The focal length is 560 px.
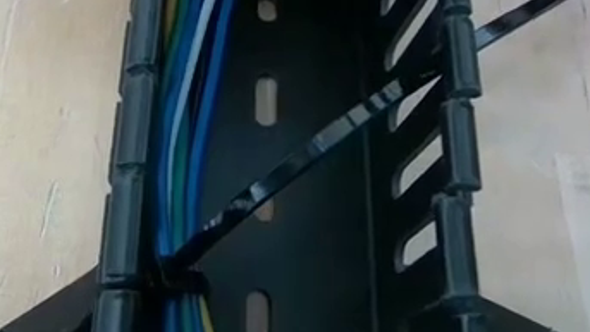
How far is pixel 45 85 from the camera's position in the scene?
0.117 metres

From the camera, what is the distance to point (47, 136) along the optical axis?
113mm

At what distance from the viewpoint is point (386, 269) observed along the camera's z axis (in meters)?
0.105

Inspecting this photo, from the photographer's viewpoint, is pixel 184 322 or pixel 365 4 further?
pixel 365 4

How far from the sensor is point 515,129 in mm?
137

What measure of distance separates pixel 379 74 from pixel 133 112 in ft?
0.193

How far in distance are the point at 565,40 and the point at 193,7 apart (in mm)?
97

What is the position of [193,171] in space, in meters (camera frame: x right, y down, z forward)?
(-0.018, 0.001, 0.094)

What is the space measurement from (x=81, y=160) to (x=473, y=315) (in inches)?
3.13

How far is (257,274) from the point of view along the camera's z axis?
0.345 ft

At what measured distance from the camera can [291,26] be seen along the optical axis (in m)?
0.125

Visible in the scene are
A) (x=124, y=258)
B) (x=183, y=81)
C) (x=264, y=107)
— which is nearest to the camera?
(x=124, y=258)

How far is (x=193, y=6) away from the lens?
3.93 inches

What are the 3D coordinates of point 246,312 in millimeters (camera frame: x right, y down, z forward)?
(-9, 27, 102)

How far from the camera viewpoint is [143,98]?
0.079 meters

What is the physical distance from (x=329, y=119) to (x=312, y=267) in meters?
0.032

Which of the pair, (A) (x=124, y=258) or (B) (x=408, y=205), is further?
(B) (x=408, y=205)

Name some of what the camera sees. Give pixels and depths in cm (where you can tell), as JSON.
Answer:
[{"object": "cables", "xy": [190, 131]}, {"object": "long black duct", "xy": [315, 183], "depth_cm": 11.4}]
